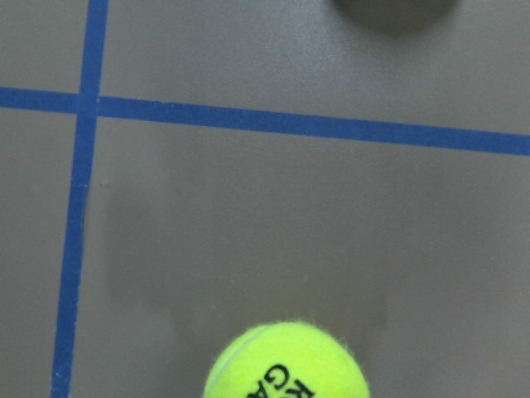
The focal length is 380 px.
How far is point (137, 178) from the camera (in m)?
0.189
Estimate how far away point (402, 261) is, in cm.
18.8
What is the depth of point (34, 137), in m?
0.189
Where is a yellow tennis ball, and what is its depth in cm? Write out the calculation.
Position in the image: (282, 360)
Opposite edges: (217, 359), (354, 359)
Size in pixels = 354 - 217 = 137 px
Physical size ≈ 5.4 cm
Distance = focal length × physical size / size in pixels = 380 × 5.4 / 137 = 15.0 cm
